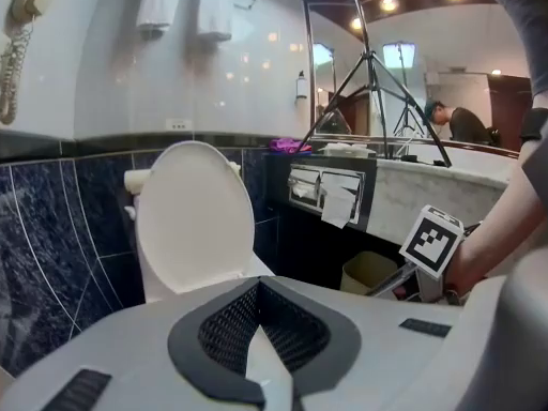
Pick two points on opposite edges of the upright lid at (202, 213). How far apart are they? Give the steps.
True size ≈ 35.5 cm
Edge pixels: (134, 229), (250, 202)
Size in the image = sqrt((250 - 134)^2 + (229 - 202)^2) = 119 px
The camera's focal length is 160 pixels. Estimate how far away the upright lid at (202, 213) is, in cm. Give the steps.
Depth = focal length * true size / size in the image = 160 * 35.5 / 119 = 47.7 cm
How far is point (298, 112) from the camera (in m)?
0.866
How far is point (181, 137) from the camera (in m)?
0.586
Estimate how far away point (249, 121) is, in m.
0.726
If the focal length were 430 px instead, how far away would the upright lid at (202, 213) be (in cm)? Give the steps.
Depth = focal length * true size / size in the image = 430 * 35.5 / 119 = 128.3 cm
